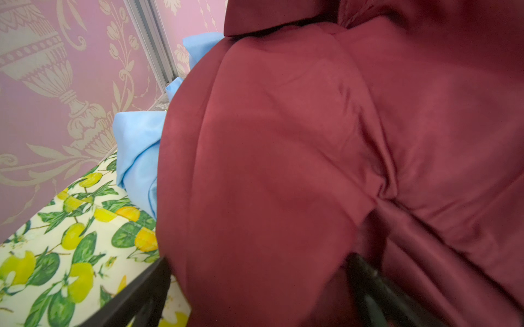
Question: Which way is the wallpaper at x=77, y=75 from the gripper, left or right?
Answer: Looks like left.

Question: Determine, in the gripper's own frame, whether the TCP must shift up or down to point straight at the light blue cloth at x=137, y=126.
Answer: Move the gripper up.

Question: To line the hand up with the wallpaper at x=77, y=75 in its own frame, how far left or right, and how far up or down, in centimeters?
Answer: Move the gripper 25.4 cm left and 7.2 cm up.

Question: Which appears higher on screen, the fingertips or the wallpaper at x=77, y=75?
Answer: In the 2D image, the wallpaper at x=77, y=75 appears higher than the fingertips.

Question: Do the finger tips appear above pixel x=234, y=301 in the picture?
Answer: Yes.

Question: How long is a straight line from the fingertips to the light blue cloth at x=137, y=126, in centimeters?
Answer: The gap is 13.7 cm.

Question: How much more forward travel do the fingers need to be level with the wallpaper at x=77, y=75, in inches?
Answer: Estimated 8.8 in.

